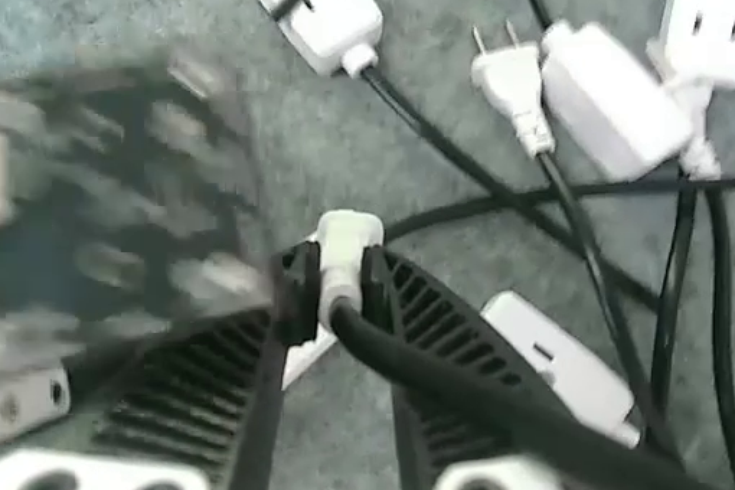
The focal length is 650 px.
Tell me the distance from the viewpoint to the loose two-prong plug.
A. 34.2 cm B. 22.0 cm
B
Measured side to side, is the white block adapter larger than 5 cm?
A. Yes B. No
B
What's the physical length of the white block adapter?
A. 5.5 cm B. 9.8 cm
A
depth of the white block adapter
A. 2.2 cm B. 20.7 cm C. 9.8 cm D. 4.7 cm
B
